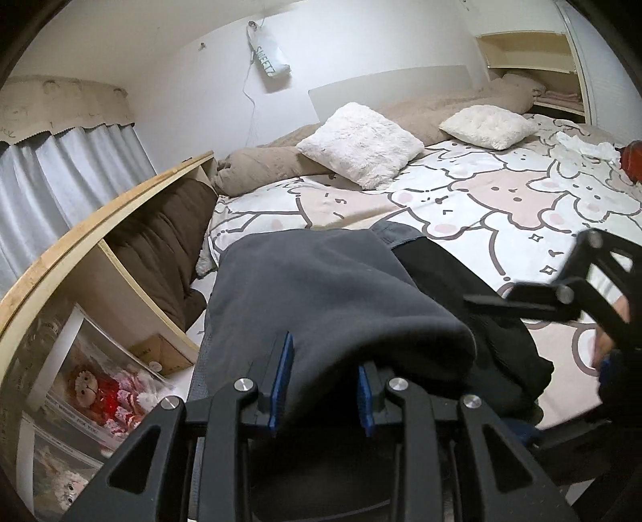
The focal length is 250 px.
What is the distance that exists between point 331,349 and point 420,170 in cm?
84.3

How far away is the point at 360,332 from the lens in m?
0.105

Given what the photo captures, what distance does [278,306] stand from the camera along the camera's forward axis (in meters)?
0.165

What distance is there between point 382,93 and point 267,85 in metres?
0.616

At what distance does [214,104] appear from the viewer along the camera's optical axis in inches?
36.08

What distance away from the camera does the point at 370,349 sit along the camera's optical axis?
10.4cm

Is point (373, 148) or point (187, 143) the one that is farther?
point (187, 143)

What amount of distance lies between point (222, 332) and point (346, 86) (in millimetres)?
1330

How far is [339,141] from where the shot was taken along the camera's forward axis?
29.84 inches

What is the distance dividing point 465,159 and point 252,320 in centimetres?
91.6

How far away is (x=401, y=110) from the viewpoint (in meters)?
0.970

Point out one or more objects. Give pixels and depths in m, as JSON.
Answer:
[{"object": "bed", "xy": [501, 193], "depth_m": 0.494}]

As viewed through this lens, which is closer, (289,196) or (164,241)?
(164,241)

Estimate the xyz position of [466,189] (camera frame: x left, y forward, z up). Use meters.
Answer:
(-0.404, 0.558, 0.232)

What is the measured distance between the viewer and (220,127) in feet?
3.254

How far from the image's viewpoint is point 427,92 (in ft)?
3.507

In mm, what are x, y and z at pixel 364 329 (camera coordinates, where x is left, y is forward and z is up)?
(-20, 106, -24)

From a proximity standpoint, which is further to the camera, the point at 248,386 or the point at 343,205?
the point at 343,205
